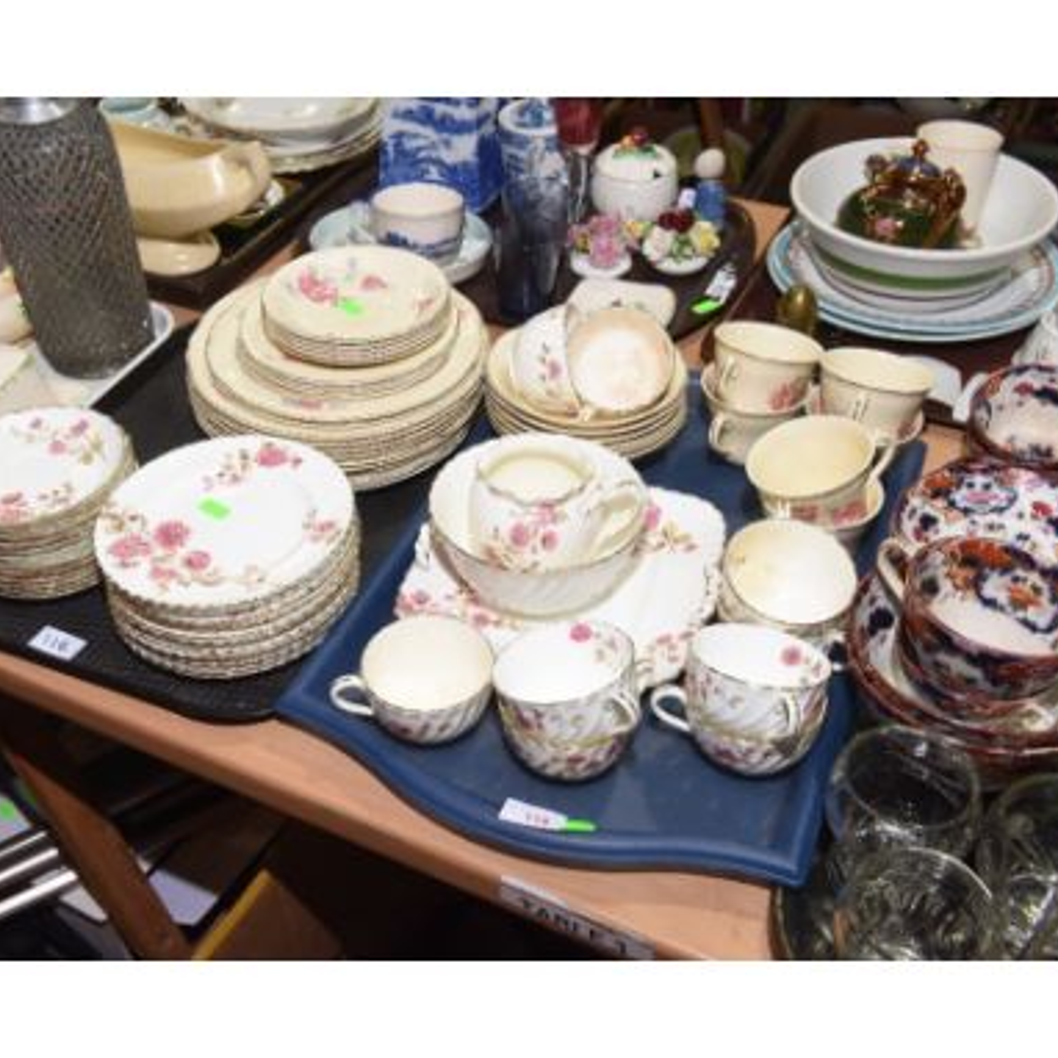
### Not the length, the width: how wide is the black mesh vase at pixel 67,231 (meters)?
Roughly 0.10 m.

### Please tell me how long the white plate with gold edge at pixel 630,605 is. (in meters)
Roughly 0.22 m.

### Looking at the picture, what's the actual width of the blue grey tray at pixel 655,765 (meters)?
Roughly 0.35 m.

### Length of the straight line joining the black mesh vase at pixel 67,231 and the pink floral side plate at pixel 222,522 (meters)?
Roughly 0.32 m.

